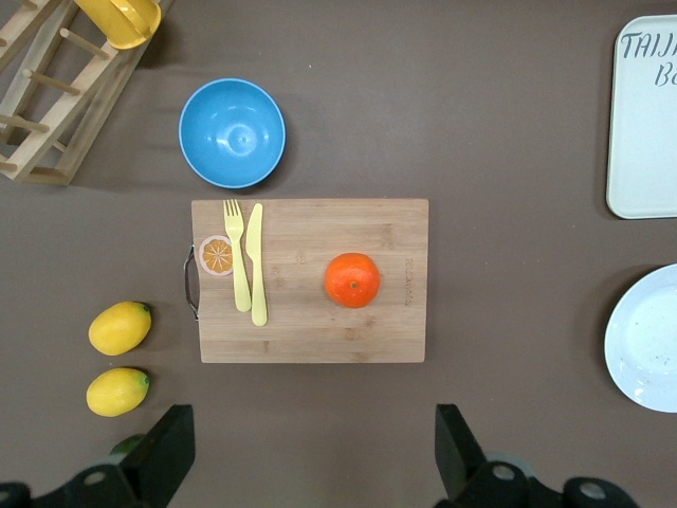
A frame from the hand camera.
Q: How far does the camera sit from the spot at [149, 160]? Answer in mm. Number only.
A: 568
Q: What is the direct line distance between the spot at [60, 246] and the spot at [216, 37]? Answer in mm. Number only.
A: 367
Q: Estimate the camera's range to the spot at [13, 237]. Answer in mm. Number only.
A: 583
